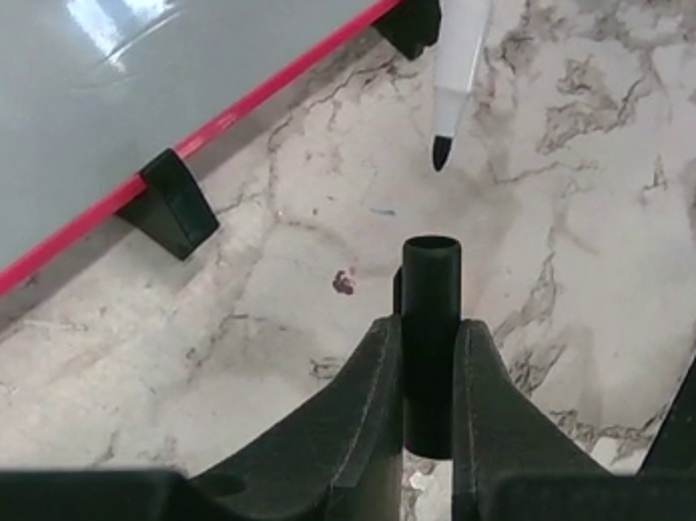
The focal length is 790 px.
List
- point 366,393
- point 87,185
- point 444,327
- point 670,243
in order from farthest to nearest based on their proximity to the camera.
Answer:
point 670,243 → point 87,185 → point 444,327 → point 366,393

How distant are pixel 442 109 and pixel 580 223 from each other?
0.22 m

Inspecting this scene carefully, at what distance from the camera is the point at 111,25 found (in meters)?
0.23

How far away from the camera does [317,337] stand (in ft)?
0.94

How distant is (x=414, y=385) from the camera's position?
0.14 m

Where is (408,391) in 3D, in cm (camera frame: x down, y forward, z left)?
(2.2, 13.1, -1.0)

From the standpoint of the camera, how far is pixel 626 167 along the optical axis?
37.0 centimetres

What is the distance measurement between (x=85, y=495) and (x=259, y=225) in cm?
26.1

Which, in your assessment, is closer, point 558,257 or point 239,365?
point 239,365

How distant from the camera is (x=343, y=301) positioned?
0.967ft

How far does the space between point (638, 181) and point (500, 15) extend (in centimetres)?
10.7

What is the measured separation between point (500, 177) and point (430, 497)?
311 millimetres

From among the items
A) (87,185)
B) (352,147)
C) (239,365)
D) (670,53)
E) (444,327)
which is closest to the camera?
(444,327)

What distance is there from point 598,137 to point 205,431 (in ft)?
0.75

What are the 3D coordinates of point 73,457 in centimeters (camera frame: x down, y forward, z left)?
(5.8, 24.8, 8.0)

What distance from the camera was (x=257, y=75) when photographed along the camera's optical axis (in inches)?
11.09

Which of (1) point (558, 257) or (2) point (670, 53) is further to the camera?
(2) point (670, 53)

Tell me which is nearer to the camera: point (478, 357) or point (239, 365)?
point (478, 357)

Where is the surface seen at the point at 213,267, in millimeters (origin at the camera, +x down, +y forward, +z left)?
(2, 284, 46)

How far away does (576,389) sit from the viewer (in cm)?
31.3

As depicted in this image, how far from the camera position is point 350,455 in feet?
0.28

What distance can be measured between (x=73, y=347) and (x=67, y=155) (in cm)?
6.1

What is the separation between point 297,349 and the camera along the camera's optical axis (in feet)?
0.93
